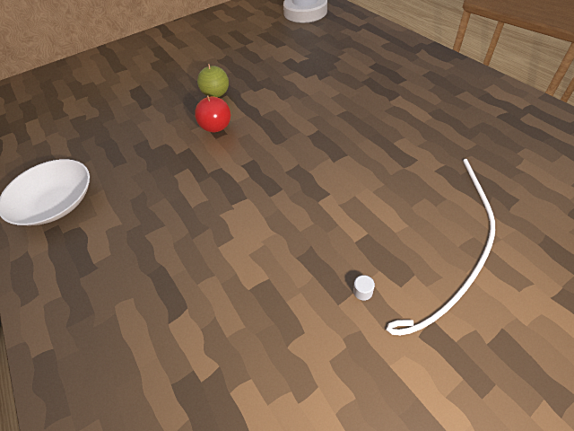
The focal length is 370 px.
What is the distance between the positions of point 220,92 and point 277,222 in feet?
1.193

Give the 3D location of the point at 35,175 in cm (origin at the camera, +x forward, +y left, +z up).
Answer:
(66.5, 45.4, 7.2)

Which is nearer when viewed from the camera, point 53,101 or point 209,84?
point 209,84

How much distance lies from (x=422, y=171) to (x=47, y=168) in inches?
26.37

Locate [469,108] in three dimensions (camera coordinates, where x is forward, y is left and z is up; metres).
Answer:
(0.727, -0.360, 0.212)

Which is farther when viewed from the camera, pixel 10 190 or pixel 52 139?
pixel 52 139

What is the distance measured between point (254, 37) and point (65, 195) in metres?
0.624

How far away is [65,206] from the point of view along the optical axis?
0.639 metres

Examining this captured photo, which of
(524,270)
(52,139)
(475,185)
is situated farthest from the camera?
(52,139)

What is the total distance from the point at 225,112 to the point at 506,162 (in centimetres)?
50.9

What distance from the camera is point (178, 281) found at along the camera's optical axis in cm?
53.3

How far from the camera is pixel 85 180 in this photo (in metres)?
0.652

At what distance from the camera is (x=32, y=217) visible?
625mm

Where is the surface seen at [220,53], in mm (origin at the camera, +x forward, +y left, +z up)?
(938, 170, 412)

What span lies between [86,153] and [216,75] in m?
0.304

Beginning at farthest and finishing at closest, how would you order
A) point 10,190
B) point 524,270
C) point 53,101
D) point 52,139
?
point 53,101 > point 52,139 > point 10,190 > point 524,270

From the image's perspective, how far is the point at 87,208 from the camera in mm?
636

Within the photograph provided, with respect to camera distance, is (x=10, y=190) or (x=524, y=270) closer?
(x=524, y=270)

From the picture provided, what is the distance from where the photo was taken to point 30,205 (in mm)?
646

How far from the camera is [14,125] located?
2.654 feet

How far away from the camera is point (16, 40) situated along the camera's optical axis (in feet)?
2.973

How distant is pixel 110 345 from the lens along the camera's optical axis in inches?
18.96

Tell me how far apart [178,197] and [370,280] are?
356mm
